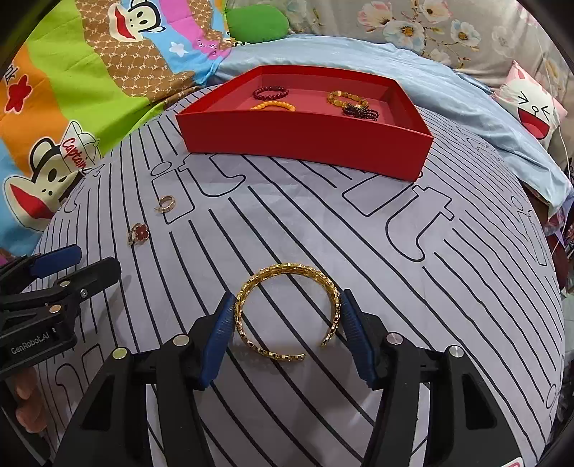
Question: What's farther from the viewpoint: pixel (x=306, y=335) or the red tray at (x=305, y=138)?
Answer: The red tray at (x=305, y=138)

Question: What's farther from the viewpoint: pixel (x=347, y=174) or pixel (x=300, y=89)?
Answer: Pixel (x=300, y=89)

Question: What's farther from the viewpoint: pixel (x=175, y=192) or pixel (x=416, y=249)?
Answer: Pixel (x=175, y=192)

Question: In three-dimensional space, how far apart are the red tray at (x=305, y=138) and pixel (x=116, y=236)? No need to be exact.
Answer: Around 19cm

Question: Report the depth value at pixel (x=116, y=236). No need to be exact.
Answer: Around 16cm

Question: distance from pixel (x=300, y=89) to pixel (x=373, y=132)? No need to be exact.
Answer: Around 26cm

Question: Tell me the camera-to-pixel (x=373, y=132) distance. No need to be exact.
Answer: Around 15cm

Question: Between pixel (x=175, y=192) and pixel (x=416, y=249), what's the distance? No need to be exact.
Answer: Around 21cm

